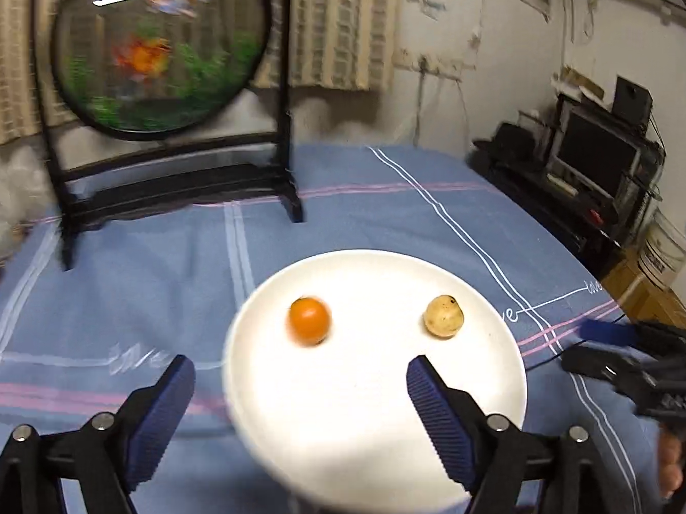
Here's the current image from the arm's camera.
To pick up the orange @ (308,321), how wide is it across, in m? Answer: about 0.036 m
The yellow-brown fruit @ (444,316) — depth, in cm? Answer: about 25.6 cm
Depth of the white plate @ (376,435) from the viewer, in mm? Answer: about 209 mm
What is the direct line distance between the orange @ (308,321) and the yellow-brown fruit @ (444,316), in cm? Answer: about 12.0 cm
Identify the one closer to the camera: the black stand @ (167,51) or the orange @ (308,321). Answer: the orange
